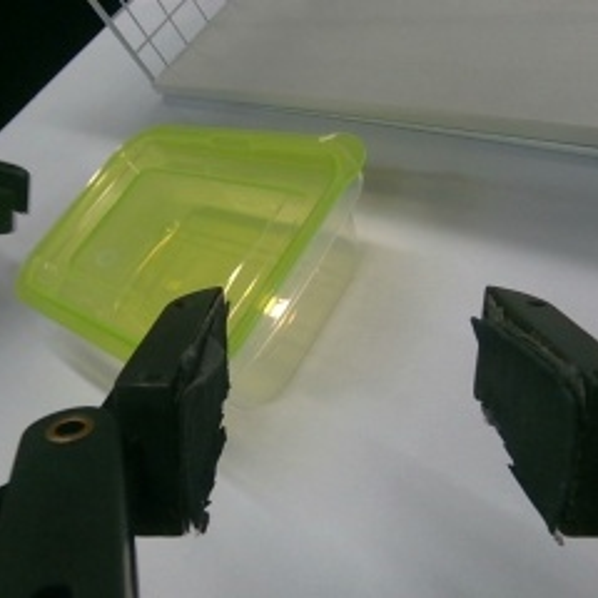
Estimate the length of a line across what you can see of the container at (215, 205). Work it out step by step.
Actual size: about 15.2 cm
Edge pixels: (33, 249), (348, 273)
Size in the image = sqrt((348 - 33)^2 + (273 - 249)^2) = 316 px
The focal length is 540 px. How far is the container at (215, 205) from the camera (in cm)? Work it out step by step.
Distance from the camera = focal length * actual size / size in the image = 540 * 15.2 / 316 = 26.0 cm
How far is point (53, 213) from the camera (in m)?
0.380
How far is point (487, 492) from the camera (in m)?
0.164
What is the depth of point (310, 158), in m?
0.214
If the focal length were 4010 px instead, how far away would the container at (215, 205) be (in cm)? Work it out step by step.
Distance from the camera = focal length * actual size / size in the image = 4010 * 15.2 / 316 = 192.9 cm
